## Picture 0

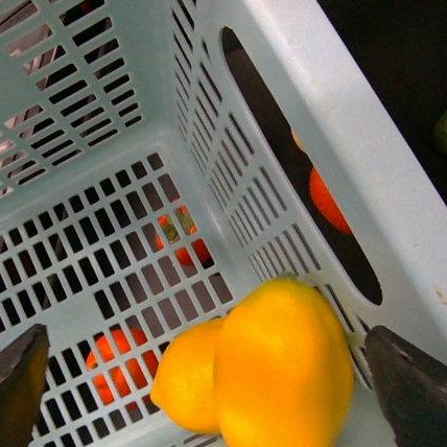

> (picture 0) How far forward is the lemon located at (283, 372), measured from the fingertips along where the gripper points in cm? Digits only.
4.7
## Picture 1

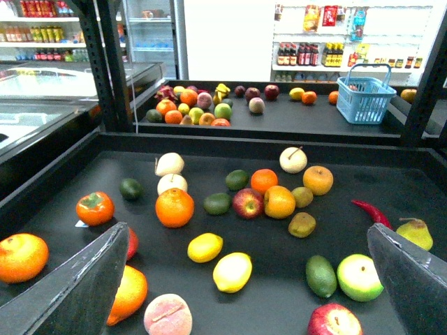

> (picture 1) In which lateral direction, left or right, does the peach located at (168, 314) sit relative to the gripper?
left
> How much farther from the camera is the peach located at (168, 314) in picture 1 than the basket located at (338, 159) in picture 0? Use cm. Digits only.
33.1
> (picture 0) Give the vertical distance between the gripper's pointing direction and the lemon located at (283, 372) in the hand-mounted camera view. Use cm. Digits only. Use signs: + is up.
-6.0
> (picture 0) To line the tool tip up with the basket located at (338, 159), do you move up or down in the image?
up
